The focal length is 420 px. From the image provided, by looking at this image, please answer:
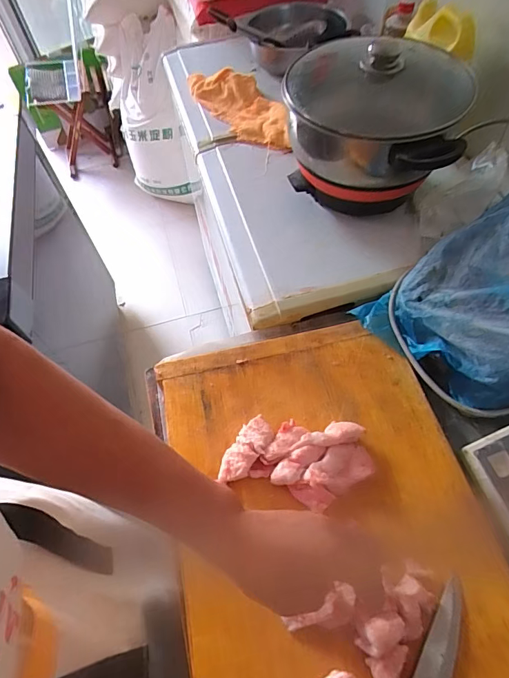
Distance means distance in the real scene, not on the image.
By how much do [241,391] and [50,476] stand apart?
0.294 meters

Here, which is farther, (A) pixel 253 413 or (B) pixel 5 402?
(A) pixel 253 413

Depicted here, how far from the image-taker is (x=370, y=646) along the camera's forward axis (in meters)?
0.408

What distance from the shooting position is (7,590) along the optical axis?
0.258 metres

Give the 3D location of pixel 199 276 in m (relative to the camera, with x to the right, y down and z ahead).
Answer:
(-0.284, -0.323, 2.158)

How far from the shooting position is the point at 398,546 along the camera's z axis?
47.8cm

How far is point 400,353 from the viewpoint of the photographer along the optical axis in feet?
1.993

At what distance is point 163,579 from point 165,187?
1858mm

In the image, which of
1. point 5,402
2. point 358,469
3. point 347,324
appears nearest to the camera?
point 5,402

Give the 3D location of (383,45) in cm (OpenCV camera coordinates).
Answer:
(19.0, -43.1, 61.2)

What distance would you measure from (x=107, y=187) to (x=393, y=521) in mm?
2384

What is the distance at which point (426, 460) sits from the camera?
1.716 feet

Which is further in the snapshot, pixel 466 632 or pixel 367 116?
pixel 367 116

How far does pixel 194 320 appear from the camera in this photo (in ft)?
5.819

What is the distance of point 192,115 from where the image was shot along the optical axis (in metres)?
1.051

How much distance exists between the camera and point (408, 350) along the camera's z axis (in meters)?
0.604

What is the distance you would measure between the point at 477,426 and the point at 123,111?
6.774ft

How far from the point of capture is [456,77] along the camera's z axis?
2.304 feet

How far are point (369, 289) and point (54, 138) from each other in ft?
8.260

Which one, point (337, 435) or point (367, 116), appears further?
point (367, 116)

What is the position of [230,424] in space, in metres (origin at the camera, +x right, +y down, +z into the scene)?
(-0.032, 0.116, 0.566)

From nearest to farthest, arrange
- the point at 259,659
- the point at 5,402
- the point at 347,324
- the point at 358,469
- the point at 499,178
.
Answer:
the point at 5,402, the point at 259,659, the point at 358,469, the point at 347,324, the point at 499,178

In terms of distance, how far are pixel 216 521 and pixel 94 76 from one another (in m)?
2.361
